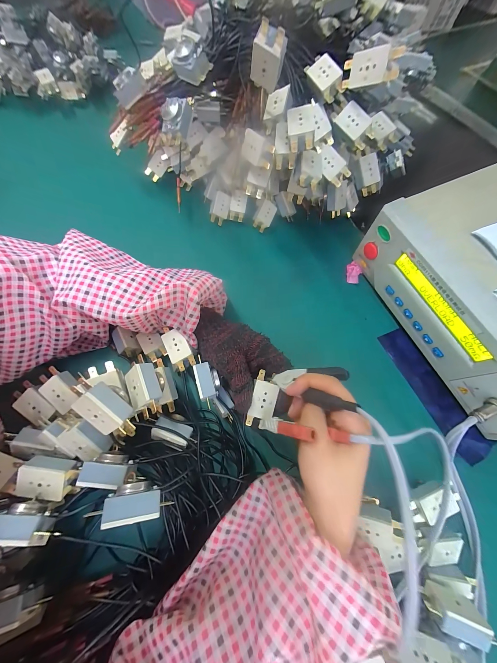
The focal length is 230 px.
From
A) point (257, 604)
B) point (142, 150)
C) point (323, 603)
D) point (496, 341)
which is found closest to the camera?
point (323, 603)

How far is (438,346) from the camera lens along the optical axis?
0.295m

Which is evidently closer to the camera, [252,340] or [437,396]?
[252,340]

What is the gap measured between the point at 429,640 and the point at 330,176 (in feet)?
1.570

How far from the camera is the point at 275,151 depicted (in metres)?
0.269

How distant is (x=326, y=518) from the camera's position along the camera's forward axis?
175mm

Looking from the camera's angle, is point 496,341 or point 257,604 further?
point 496,341

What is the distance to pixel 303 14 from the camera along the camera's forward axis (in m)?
0.326

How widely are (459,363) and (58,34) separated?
3.072ft

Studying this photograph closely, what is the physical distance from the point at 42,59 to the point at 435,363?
0.960 metres

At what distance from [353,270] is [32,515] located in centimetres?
45.7

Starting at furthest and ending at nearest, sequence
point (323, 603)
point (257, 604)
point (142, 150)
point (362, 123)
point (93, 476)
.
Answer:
point (142, 150) → point (362, 123) → point (93, 476) → point (257, 604) → point (323, 603)

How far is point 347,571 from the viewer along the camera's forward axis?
0.479 ft

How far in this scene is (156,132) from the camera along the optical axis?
1.214 feet

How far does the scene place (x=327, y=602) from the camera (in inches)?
5.72

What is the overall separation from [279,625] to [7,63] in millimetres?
928

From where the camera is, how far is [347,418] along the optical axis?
0.187 m

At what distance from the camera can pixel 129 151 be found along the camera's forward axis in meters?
0.401

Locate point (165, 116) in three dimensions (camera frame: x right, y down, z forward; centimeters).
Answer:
(-9.6, -25.0, 26.7)

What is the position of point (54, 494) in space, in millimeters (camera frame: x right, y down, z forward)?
(-169, 141, 200)

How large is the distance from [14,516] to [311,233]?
1.617 feet

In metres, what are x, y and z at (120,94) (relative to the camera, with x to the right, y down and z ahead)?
(-0.181, -0.335, 0.324)
